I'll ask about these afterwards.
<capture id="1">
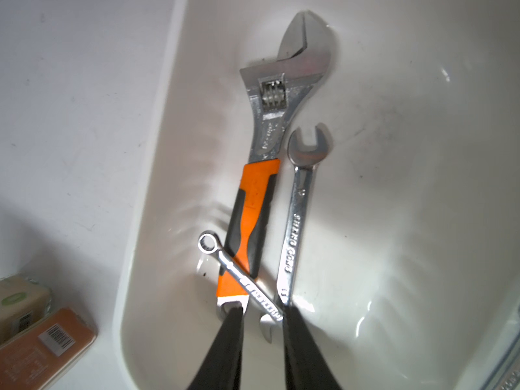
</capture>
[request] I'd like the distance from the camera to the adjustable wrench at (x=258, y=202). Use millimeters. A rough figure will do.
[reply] Approximately 145 mm
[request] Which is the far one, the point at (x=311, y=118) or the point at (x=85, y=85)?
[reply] The point at (x=85, y=85)
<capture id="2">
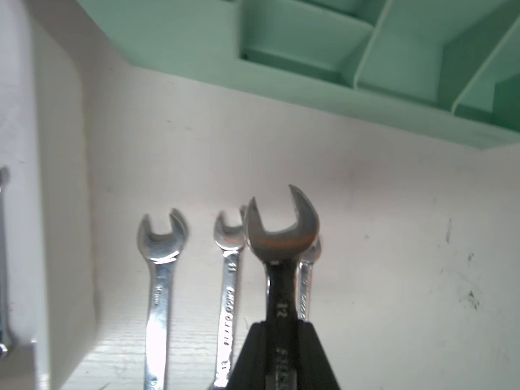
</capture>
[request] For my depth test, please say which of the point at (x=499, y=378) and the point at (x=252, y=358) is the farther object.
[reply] The point at (x=499, y=378)
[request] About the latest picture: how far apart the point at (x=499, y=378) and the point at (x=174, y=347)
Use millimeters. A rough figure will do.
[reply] Approximately 308 mm
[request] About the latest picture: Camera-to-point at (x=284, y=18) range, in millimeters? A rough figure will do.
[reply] Approximately 149 mm
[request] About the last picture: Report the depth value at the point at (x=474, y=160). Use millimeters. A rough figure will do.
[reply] Approximately 220 mm
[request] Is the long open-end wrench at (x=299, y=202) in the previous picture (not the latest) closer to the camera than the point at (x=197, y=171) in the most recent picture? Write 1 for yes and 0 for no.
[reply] 1
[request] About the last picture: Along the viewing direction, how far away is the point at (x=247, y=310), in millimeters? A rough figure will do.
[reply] Approximately 194 mm
